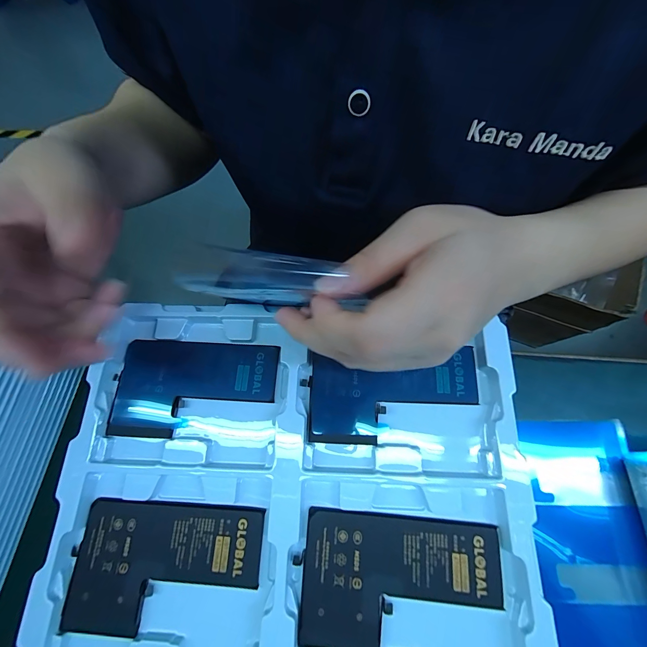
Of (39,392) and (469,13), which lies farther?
(39,392)

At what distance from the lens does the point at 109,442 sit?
203 mm

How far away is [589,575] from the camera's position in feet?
0.86

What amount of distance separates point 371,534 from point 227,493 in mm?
89

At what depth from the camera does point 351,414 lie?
0.652 feet

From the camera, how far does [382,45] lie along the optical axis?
141mm

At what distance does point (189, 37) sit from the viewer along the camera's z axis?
0.560 ft

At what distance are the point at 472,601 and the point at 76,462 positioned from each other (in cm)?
24.6

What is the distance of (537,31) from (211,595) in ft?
1.07

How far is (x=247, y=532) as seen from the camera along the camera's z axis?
0.18 metres

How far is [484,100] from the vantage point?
5.93 inches

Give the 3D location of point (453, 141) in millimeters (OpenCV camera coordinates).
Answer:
(71, -99, 165)

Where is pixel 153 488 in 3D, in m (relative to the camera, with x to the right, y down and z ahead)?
(-0.106, 0.103, 0.189)

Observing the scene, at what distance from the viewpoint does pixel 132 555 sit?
0.18 metres

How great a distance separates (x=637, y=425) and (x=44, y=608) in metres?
0.41

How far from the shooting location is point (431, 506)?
0.18 metres

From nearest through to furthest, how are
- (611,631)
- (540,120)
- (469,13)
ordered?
1. (469,13)
2. (540,120)
3. (611,631)

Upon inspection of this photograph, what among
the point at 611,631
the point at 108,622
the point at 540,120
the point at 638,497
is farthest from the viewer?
the point at 611,631

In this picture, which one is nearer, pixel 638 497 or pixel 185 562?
pixel 185 562

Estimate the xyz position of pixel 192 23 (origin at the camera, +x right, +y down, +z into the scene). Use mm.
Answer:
(-71, -162, 165)

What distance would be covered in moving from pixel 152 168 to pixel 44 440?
24.1cm

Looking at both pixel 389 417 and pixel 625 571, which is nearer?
pixel 389 417

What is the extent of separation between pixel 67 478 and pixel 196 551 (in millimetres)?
93
